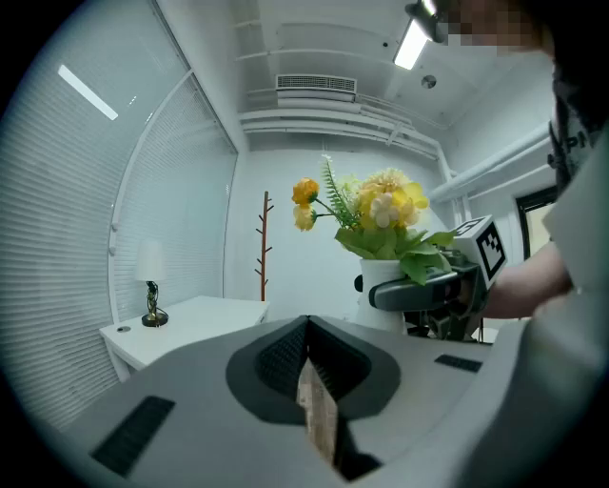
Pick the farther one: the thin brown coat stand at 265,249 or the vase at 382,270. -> thin brown coat stand
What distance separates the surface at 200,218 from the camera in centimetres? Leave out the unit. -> 104.1
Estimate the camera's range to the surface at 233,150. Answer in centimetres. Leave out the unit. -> 146.7
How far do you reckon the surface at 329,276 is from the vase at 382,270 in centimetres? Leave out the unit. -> 157.3
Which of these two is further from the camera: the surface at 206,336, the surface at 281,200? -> surface at 281,200
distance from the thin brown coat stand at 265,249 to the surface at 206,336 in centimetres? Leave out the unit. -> 92.7
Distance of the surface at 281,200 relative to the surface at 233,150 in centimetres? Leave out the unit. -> 87.5
